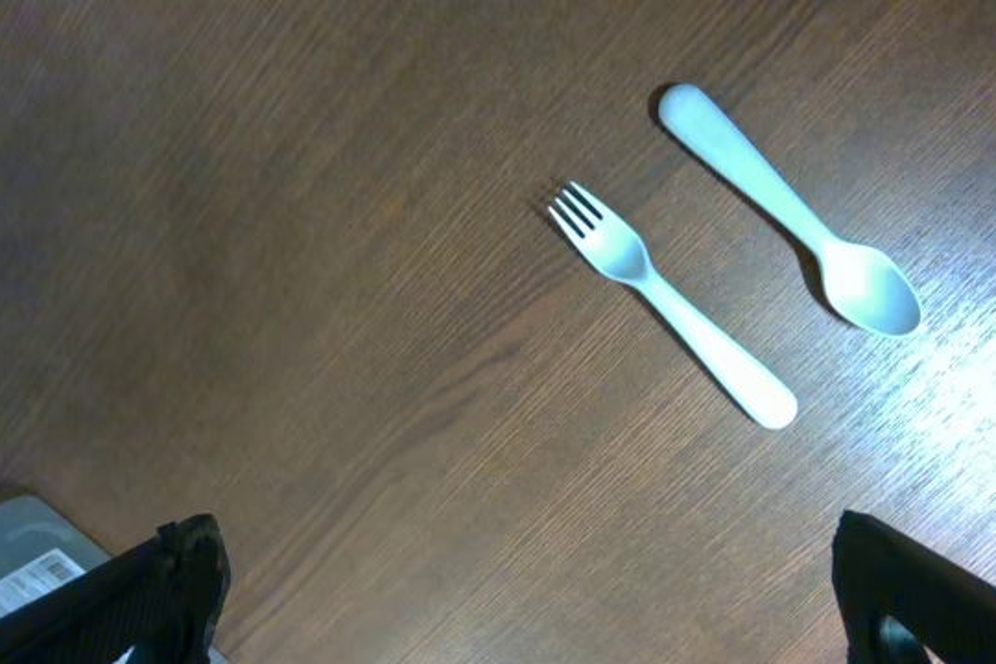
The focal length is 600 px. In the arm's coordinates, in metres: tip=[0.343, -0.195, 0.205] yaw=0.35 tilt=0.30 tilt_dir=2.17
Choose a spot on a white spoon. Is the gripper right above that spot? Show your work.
White spoon: pixel (871, 294)
Where the gripper would land: (548, 341)
Gap right in the image ≈ 0.154 m
Gap up in the image ≈ 0.028 m
Image right, in the arm's axes = (cos(yaw), sin(yaw)) = (cos(0.35), sin(0.35)) = (0.939, 0.343)
Image up, in the arm's axes = (-sin(yaw), cos(yaw)) = (-0.343, 0.939)
Move = gap right × image right + gap up × image up = 0.154 × (0.939, 0.343) + 0.028 × (-0.343, 0.939) = (0.135, 0.079) m
Target = tip + move = (0.343, -0.195) + (0.135, 0.079) = (0.478, -0.116) m
Length of the move = √(0.135² + 0.079²) = 0.156 m
Lined up (within 0.02 m)? 0.156 ≥ 0.02, so no
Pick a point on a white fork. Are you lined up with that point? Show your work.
White fork: pixel (607, 242)
Where the gripper would land: (548, 341)
Gap right in the image ≈ 0.028 m
Gap up in the image ≈ 0.050 m
Image right, in the arm's axes = (cos(yaw), sin(yaw)) = (cos(0.35), sin(0.35)) = (0.939, 0.343)
Image up, in the arm's axes = (-sin(yaw), cos(yaw)) = (-0.343, 0.939)
Move = gap right × image right + gap up × image up = 0.028 × (0.939, 0.343) + 0.050 × (-0.343, 0.939) = (0.009, 0.057) m
Target = tip + move = (0.343, -0.195) + (0.009, 0.057) = (0.352, -0.138) m
Length of the move = √(0.009² + 0.057²) = 0.058 m
Lined up (within 0.02 m)? 0.058 ≥ 0.02, so no
